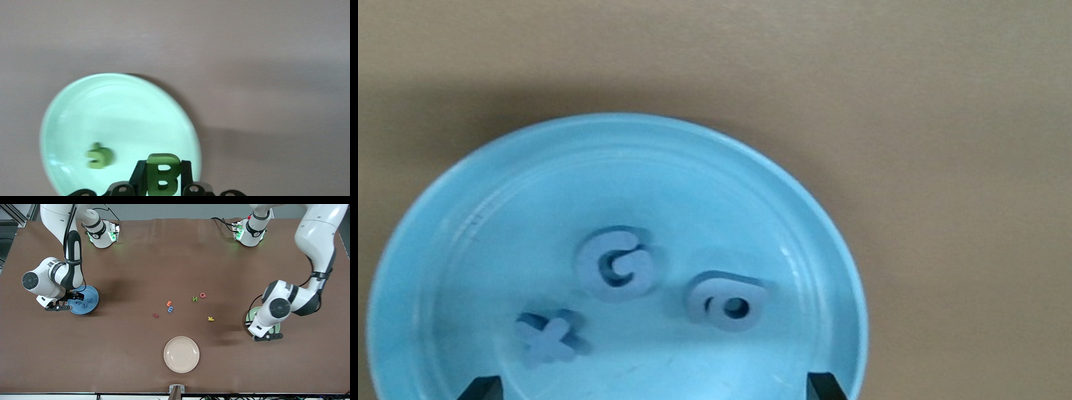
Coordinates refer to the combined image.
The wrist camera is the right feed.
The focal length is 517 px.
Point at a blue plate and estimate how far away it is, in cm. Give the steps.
Position in the image: (462, 252)
Edges: (367, 314), (865, 314)
Size in the image = 865 − 367 = 498 px
Actual size ≈ 19.2 cm
Depth = focal length × actual size / size in the image = 517 × 19.2 / 498 = 19.9 cm
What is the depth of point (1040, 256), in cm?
22.8
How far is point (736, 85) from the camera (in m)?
0.203
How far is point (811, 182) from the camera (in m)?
0.215
